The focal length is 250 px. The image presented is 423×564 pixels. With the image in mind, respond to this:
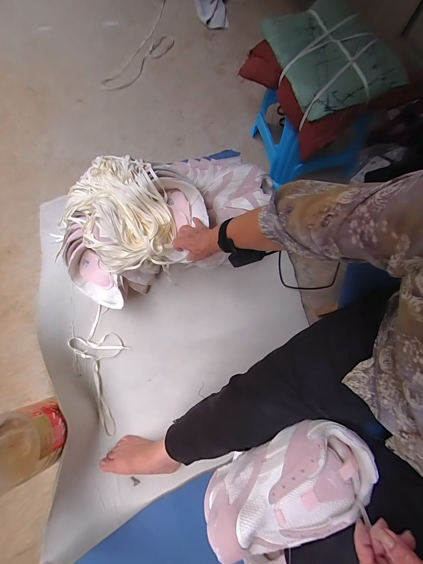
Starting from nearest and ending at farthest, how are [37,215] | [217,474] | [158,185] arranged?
[217,474]
[158,185]
[37,215]

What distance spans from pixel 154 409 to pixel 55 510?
0.286 meters

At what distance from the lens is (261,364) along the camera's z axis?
1.469 feet

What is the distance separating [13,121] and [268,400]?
4.529 feet

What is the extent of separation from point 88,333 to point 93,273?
191 millimetres

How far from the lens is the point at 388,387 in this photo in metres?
0.325

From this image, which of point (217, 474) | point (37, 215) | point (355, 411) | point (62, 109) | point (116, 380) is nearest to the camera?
point (355, 411)

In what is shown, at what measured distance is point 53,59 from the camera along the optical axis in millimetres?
1082

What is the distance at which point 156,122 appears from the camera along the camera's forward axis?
96.6 centimetres

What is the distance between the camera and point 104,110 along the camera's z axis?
0.977 metres

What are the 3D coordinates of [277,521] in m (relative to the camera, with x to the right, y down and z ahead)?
(0.086, 0.310, 0.333)

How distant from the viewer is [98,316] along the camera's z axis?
783 mm

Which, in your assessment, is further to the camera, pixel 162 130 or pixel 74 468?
pixel 162 130

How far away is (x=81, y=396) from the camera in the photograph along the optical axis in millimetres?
721

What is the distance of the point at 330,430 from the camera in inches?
14.71

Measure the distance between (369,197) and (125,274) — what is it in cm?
59.0

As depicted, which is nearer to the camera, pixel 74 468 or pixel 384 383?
pixel 384 383

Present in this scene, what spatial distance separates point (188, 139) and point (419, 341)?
0.981 m

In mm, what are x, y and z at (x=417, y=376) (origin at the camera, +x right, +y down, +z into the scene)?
(208, 95, 251)

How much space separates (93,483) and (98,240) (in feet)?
2.023

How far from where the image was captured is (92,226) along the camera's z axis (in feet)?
2.053

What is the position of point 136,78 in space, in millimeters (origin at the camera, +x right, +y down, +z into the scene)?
(-318, -865, 1030)

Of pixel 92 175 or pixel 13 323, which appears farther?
pixel 13 323
